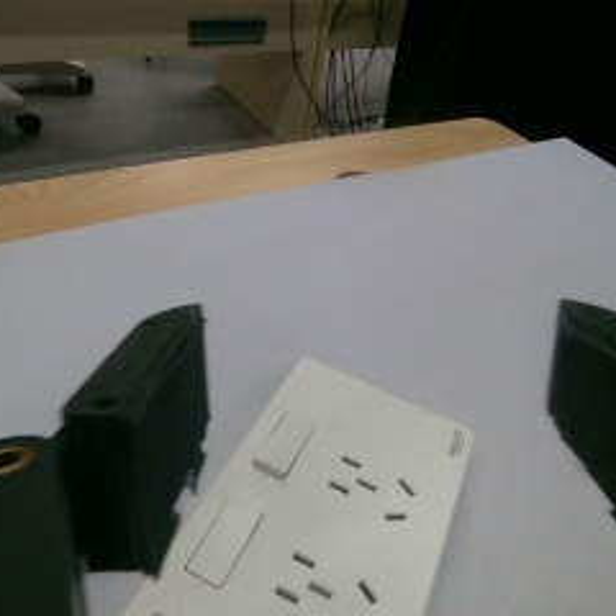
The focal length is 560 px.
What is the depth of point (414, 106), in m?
1.475
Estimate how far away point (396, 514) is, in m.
0.206
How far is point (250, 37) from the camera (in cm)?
141.3
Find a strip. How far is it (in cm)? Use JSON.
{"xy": [329, 514], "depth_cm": 20.2}
